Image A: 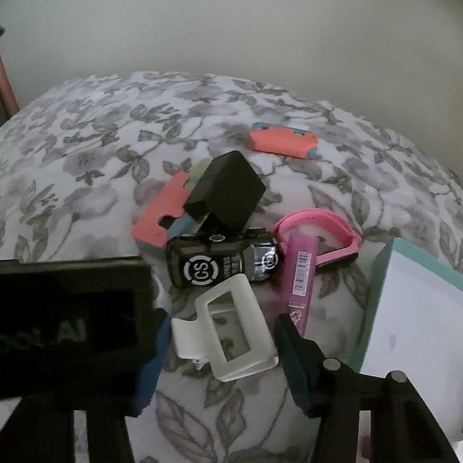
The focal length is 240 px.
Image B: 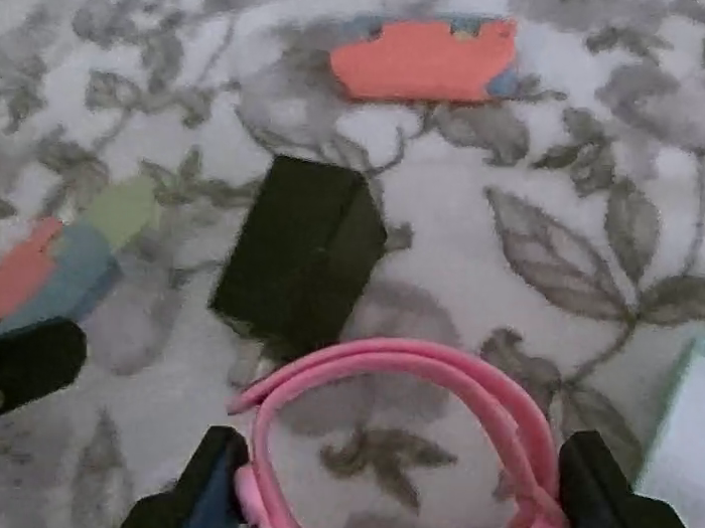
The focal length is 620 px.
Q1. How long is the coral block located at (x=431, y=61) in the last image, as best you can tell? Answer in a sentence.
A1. Lengthwise, the coral block located at (x=431, y=61) in the last image comes in at around 6.9 centimeters.

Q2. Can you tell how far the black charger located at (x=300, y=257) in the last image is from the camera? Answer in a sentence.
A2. By my estimate, the black charger located at (x=300, y=257) in the last image is 16.9 centimeters from the camera.

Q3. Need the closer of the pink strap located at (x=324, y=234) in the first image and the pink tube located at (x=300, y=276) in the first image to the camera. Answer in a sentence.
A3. Of the pink strap located at (x=324, y=234) in the first image and the pink tube located at (x=300, y=276) in the first image, the one in front from the camera's view is the pink tube.

